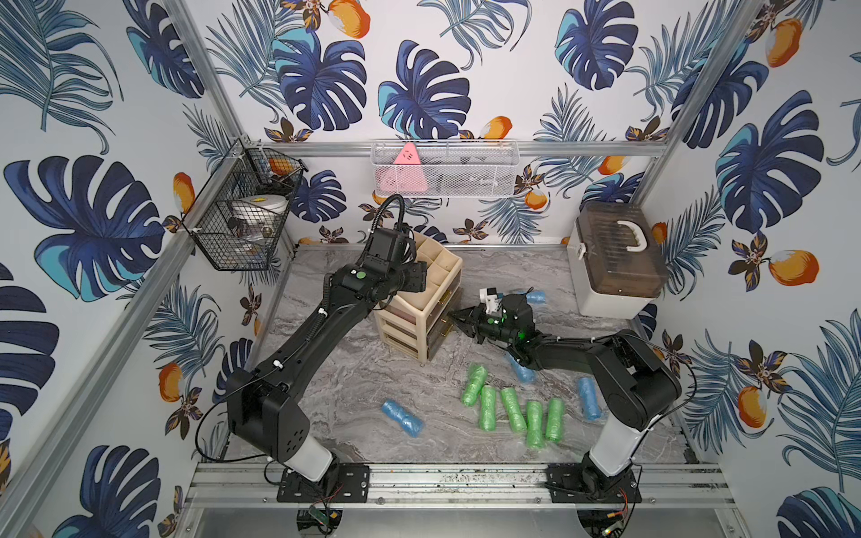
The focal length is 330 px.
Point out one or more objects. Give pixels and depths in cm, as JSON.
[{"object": "pink triangle sponge", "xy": [403, 176], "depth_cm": 89.1}, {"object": "black wire basket", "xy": [236, 223], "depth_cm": 95.8}, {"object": "white bowl in basket", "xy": [261, 209], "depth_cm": 80.8}, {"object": "aluminium base rail", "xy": [506, 485], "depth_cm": 77.1}, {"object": "brown lidded storage box", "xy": [616, 254], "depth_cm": 100.6}, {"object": "white wire shelf basket", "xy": [435, 168], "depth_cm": 104.5}]
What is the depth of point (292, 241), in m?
1.272
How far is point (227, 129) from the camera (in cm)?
89.0
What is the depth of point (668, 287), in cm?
96.3
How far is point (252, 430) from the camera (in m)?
0.454
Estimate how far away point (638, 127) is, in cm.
92.8
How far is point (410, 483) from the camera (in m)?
0.771
